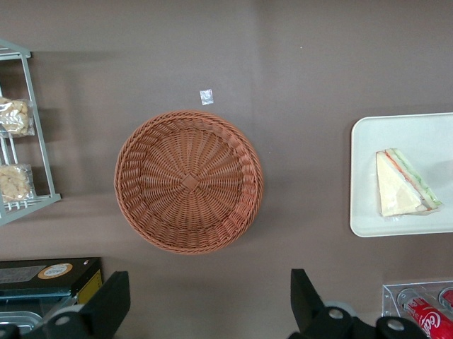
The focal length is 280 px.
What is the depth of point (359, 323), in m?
0.102
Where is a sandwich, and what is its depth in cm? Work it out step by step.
Position in the image: (405, 193)
Endpoints: (406, 157), (411, 214)
Apparent span = √((411 − 406)² + (214 − 157)²) = 57 px
True span ≈ 12.1 cm
Distance from the camera = focal length × true span ÷ apparent span = 280 × 12.1 ÷ 57 = 59.4 cm
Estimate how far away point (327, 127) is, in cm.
58.1
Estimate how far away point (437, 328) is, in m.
0.540
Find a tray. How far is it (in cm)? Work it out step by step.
Position in the image: (422, 135)
Endpoints: (401, 115), (401, 234)
Apparent span = 234 − 115 = 119 px
True span ≈ 26.5 cm
Distance from the camera = focal length × true span ÷ apparent span = 280 × 26.5 ÷ 119 = 62.4 cm
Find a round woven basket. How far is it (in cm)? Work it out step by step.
Position in the image: (189, 173)
Endpoints: (115, 182), (262, 182)
Apparent span = 262 − 115 = 147 px
True span ≈ 29.3 cm
Distance from the camera = focal length × true span ÷ apparent span = 280 × 29.3 ÷ 147 = 55.8 cm
